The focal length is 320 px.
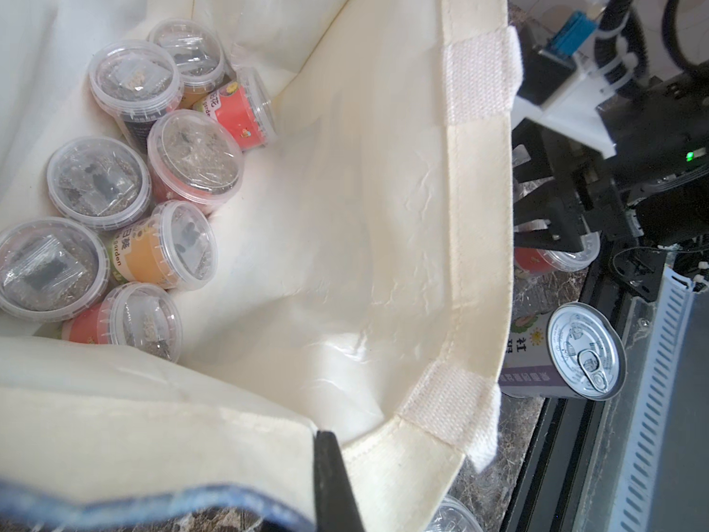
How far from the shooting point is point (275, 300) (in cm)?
25.0

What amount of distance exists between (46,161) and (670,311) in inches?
26.54

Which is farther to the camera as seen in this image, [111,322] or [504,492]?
[504,492]

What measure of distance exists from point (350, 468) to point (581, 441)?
352 mm

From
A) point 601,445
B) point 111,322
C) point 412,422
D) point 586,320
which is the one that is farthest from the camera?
point 601,445

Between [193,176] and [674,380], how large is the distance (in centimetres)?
55.8

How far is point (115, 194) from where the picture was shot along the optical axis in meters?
0.211

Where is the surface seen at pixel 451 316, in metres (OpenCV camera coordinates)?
(0.045, 0.023, 0.161)

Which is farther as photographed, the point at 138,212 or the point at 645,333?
the point at 645,333

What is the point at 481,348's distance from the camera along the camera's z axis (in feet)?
0.509

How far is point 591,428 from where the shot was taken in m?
0.370

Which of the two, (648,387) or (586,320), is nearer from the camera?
(586,320)

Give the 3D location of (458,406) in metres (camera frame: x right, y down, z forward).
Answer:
(0.044, 0.057, 0.145)

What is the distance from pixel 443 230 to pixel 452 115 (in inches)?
2.00

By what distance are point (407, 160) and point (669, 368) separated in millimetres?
449

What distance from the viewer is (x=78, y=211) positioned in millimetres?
197

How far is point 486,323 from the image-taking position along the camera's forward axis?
0.157 metres

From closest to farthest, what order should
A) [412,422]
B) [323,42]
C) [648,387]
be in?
[412,422], [323,42], [648,387]

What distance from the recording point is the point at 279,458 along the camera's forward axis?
0.245 feet

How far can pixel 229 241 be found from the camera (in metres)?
0.270

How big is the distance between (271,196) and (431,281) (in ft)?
0.573

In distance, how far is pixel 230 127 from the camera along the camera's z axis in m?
0.263

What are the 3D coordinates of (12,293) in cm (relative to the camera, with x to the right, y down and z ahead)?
(-21.3, 1.6, 17.0)
